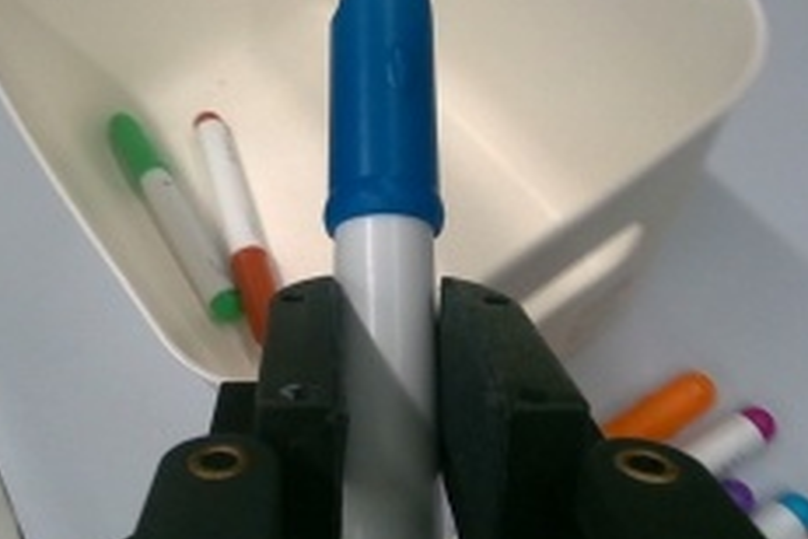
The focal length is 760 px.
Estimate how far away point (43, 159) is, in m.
0.208
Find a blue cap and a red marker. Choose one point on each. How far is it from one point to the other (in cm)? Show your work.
Blue cap: at (386, 166), depth ≈ 10.9 cm
Red marker: at (253, 267), depth ≈ 33.1 cm
Offset across the image ≈ 3.7 cm
Depth offset = 33.1 - 10.9 = 22.2 cm
Distance = √(offset across the image² + depth offset²) = √(3.7² + 22.2²) = 22.5 cm
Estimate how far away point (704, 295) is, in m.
0.316
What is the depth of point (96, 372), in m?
0.346
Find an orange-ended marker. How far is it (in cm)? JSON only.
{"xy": [680, 400], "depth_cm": 28.4}
